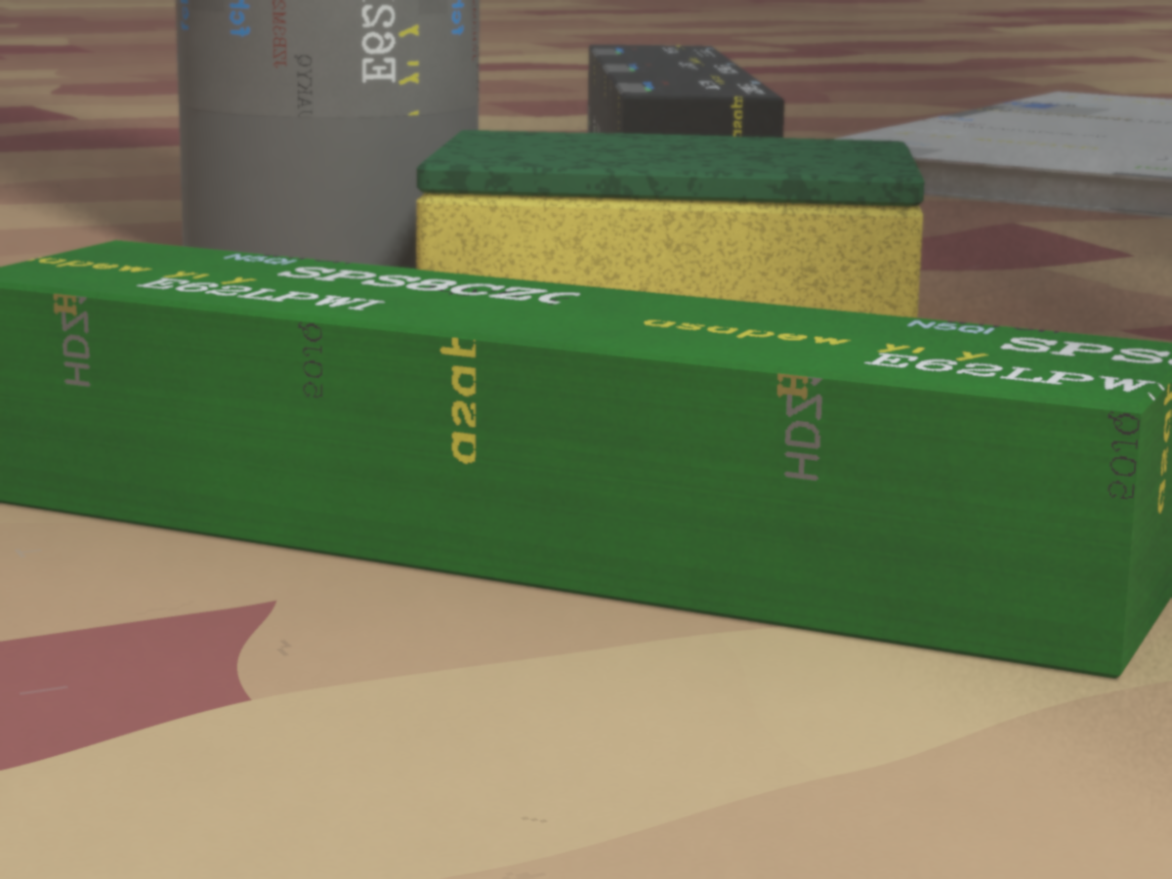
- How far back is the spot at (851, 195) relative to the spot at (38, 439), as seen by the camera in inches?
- 4.6 inches
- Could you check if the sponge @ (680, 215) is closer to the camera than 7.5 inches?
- no
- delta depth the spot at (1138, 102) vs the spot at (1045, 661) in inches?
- 24.2 inches
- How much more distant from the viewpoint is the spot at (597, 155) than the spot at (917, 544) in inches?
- 7.9 inches
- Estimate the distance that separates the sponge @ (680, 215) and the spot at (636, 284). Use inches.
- 0.7 inches
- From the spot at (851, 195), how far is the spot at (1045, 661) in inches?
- 7.6 inches
